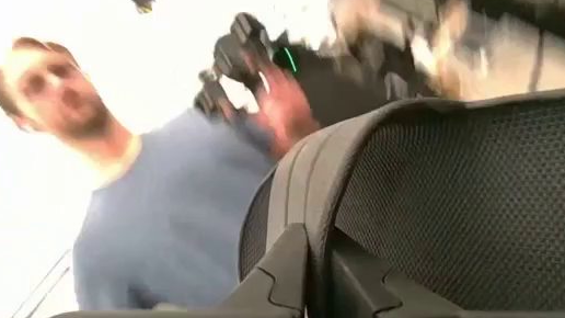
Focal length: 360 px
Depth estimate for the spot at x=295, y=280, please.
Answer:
Roughly 6.6 centimetres.
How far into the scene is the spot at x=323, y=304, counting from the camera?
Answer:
8.4 centimetres, roughly.
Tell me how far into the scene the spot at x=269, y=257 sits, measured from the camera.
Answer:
It's roughly 7.7 centimetres from the lens.
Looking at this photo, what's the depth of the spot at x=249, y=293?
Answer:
It's 6.1 centimetres away.
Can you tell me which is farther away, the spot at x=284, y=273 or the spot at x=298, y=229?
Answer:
Farther: the spot at x=298, y=229
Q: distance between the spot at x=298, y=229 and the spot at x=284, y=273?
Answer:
It's about 2.8 centimetres.
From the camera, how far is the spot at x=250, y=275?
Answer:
Depth: 6.8 centimetres.
